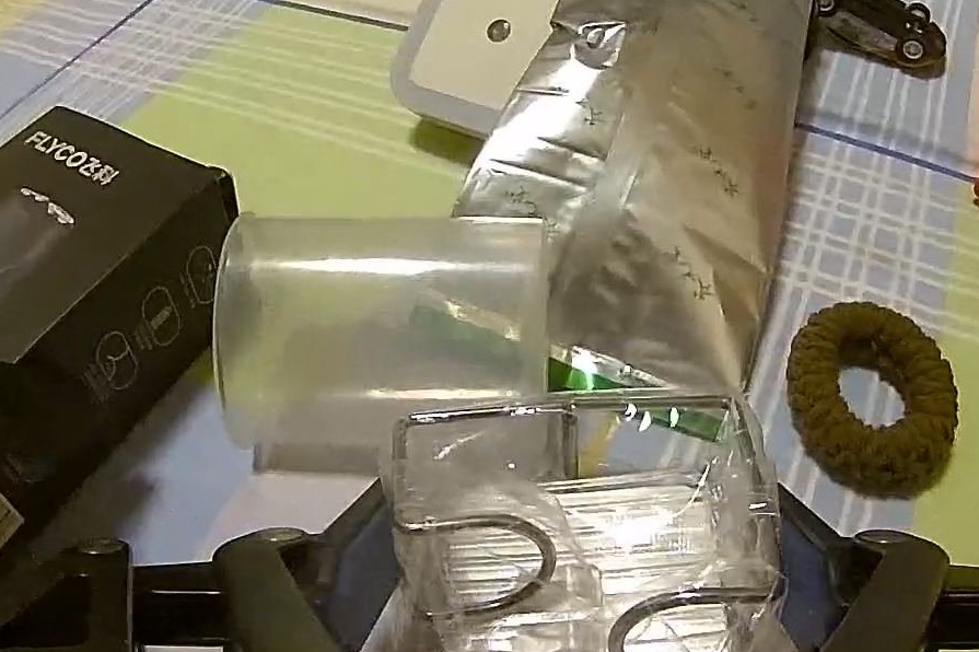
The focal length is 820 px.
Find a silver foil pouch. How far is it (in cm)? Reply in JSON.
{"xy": [644, 130], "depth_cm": 20.4}
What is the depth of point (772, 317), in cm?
21.6
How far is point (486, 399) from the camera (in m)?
0.17
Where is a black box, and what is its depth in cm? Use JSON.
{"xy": [67, 264], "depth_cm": 16.2}
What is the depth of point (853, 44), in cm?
29.9
